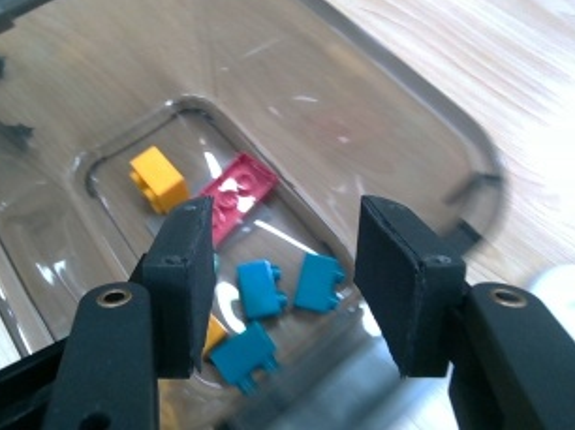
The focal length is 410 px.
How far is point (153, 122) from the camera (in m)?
0.307
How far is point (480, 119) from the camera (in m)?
0.298
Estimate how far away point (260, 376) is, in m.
0.218
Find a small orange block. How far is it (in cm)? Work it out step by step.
Pixel: (155, 175)
Edge pixels: (141, 192), (173, 169)
Apparent span = sqrt((173 - 141)^2 + (192 - 169)^2) = 39 px
Physical span: about 2.5 cm
Depth = focal length * physical span / apparent span = 410 * 2.5 / 39 = 26.3 cm
